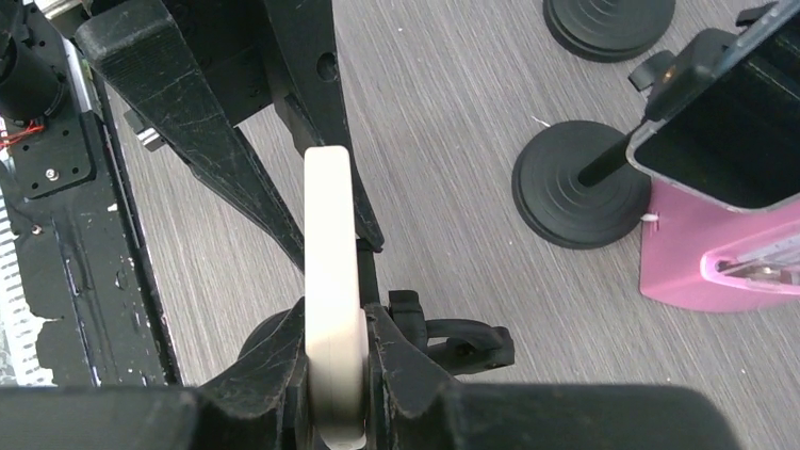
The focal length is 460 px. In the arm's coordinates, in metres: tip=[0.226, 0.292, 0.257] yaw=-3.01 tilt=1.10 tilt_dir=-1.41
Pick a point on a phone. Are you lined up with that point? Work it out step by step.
Phone: at (333, 267)
Spot straight below the gripper: (341, 309)
Gap right in the picture ≈ 0.001 m
Gap up in the picture ≈ 0.006 m
Picture right, in the arm's axes = (cos(yaw), sin(yaw)) = (cos(-3.01), sin(-3.01)) = (-0.991, -0.131)
Picture up, in the arm's axes = (-sin(yaw), cos(yaw)) = (0.131, -0.991)
Move = gap right × picture right + gap up × picture up = 0.001 × (-0.991, -0.131) + 0.006 × (0.131, -0.991) = (0.000, -0.006) m
Target = tip + move = (0.226, 0.292) + (0.000, -0.006) = (0.226, 0.286) m
Length of the move = √(0.000² + (-0.006)²) = 0.006 m
Lined up (within 0.02 m)? 0.006 < 0.02, so yes
